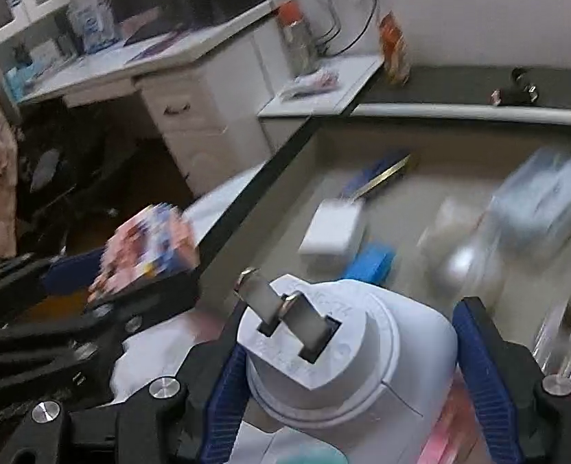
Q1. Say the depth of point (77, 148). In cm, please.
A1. The depth is 178 cm.

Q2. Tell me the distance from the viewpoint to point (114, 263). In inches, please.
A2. Its depth is about 8 in.

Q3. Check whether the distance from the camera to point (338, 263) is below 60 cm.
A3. Yes.

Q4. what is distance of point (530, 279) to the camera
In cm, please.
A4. I'd say 25 cm.

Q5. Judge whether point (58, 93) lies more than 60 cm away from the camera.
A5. Yes.

